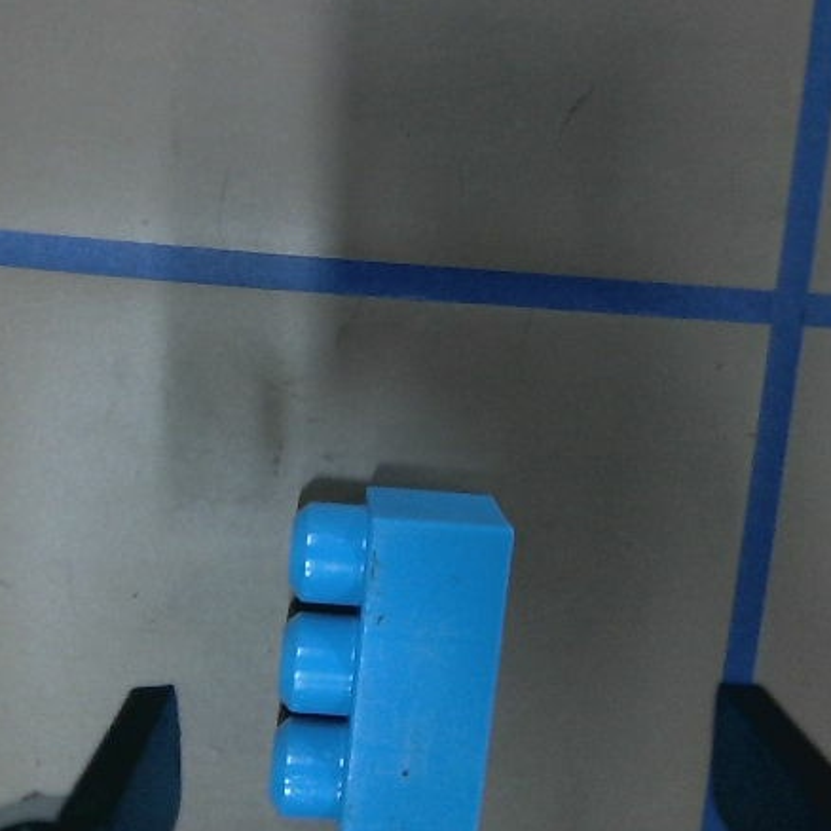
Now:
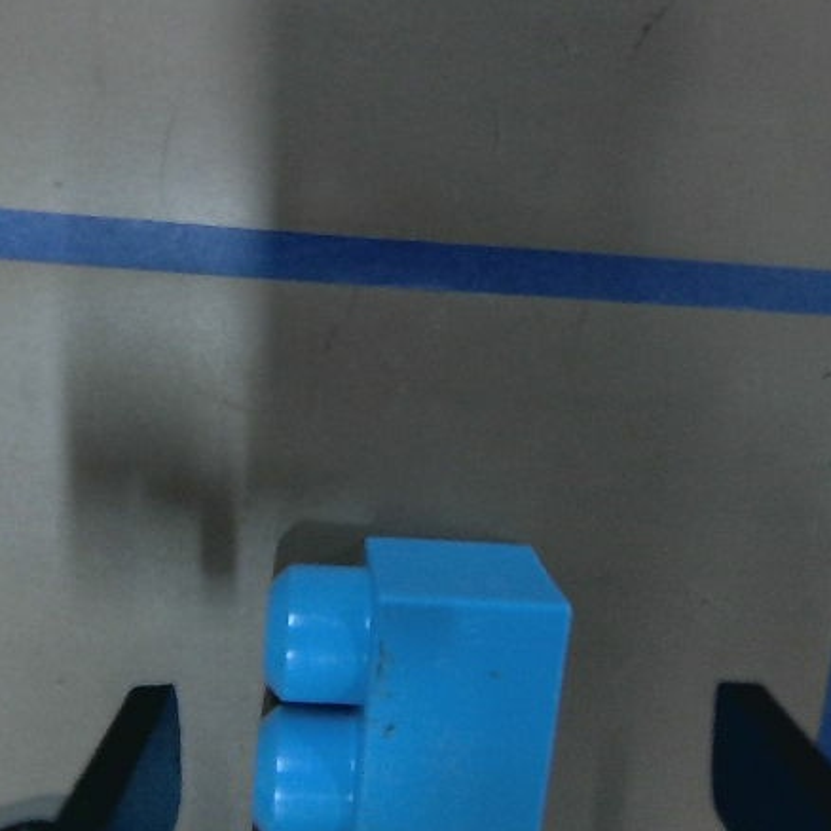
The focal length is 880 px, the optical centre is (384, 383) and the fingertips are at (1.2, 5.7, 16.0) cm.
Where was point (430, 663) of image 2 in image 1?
[409, 570]
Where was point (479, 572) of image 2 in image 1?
[448, 506]
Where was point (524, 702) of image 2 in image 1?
[479, 602]
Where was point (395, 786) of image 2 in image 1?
[383, 663]
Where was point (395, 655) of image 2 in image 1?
[384, 563]
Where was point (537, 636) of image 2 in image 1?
[489, 550]
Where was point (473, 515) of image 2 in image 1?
[447, 471]
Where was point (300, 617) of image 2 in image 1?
[316, 537]
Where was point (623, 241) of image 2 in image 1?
[561, 264]
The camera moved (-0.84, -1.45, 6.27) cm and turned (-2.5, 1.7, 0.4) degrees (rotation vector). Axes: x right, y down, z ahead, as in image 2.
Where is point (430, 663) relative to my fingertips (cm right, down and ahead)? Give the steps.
Same point in image 1: (409, 570)
Lens distortion: small
Corrected for the turn = (409, 570) rotated by (2.5, -1.7, -0.4) degrees = (384, 530)
Shift in y = 530 - 663 = -133 px
Pixels from centre = 530 - 383 = 147 px
Depth = (focal length · move down - pixels from centre · move ahead) / shift = (880 · (-1.45) - 147 · 6.27) / (-133) = (-1276 - 921.69) / (-133) = -2197.69 / (-133) = 16.5 cm
Right of the camera = (x - centre x) · depth / focal length = (430 - 384) · 16.5 / 880 = 0.9 cm
Down from the camera = (y - centre y) · depth / focal length = (663 - 383) · 16.5 / 880 = 5.2 cm
From the fingertips = (right, down, depth) - fingertips = (0.9, 5.2, 16.5) - (1.2, 5.7, 16.0) = (-0.3, -0.5, 0.5) cm
Between the fingers? maybe
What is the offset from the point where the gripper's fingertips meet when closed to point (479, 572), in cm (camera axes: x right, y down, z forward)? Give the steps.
Same point in image 1: (448, 506)
Lens distortion: small
Corrected for the turn = (448, 506) rotated by (2.5, -1.7, -0.4) degrees = (422, 467)
Shift in y = 467 - 572 = -105 px
Pixels from centre = 467 - 383 = 84 px
Depth = (focal length · move down - pixels from centre · move ahead) / shift = (880 · (-1.45) - 84 · 6.27) / (-105) = (-1276 - 526.68) / (-105) = -1802.68 / (-105) = 17.2 cm
Right of the camera = (x - centre x) · depth / focal length = (479 - 384) · 17.2 / 880 = 1.9 cm
Down from the camera = (y - centre y) · depth / focal length = (572 - 383) · 17.2 / 880 = 3.7 cm
From the fingertips = (right, down, depth) - fingertips = (1.9, 3.7, 17.2) - (1.2, 5.7, 16.0) = (0.7, -2.0, 1.2) cm
Between the fingers? no
